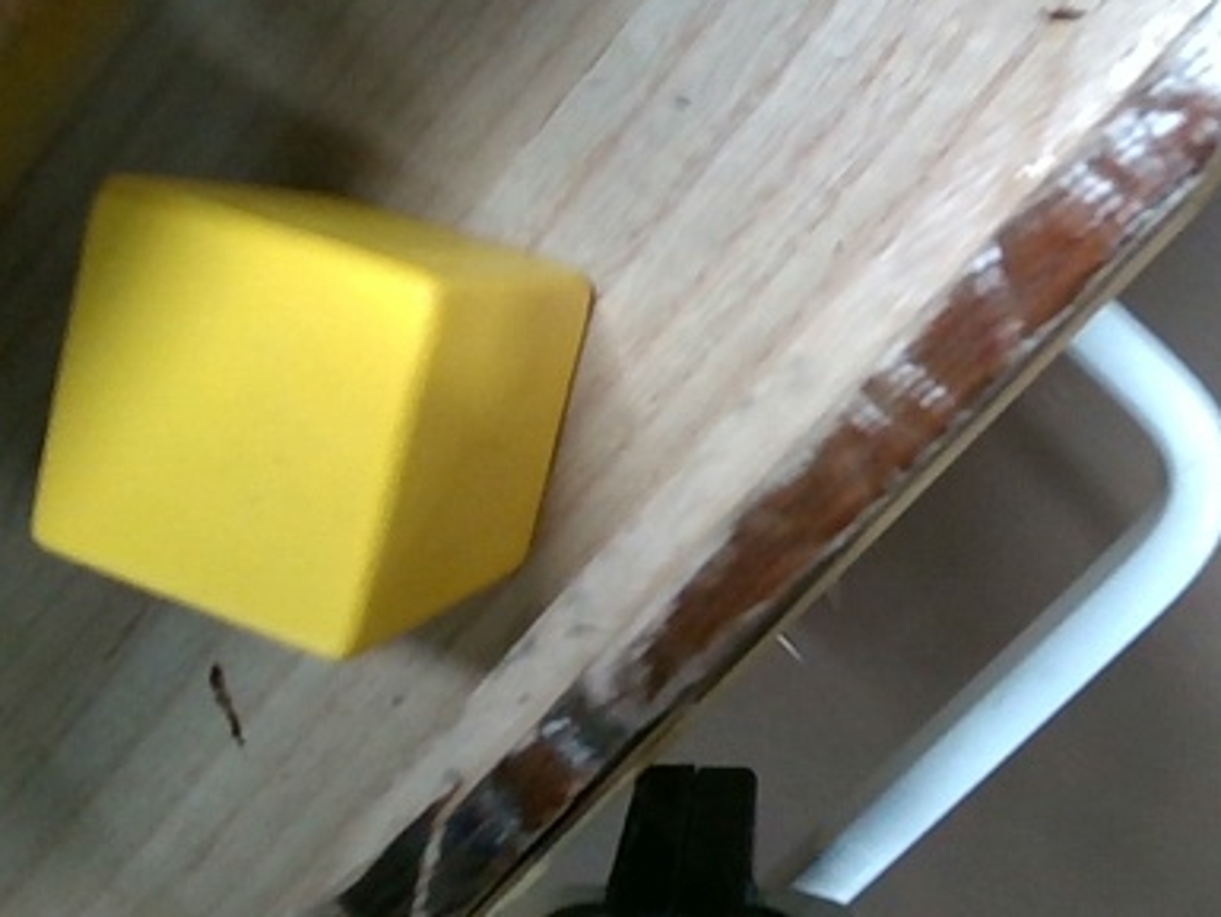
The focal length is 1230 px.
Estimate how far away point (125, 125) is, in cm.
18.7
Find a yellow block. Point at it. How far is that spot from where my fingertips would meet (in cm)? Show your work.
Where the fingertips would meet: pixel (690, 840), depth ≈ 16.4 cm
Yellow block: pixel (318, 414), depth ≈ 13.3 cm
Ahead = object depth - fingertip depth = 13.3 - 16.4 = -3.1 cm
Right of the fingertips ≈ -3.8 cm
Down from the fingertips ≈ -5.8 cm
Straight-line distance = √(ahead² + right² + down²) = √((-3.1)² + (-3.8)² + (-5.8)²) = 7.6 cm
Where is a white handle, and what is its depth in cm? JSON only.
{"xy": [1197, 496], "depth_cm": 15.4}
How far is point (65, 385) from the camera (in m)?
0.14
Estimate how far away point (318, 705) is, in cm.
19.5
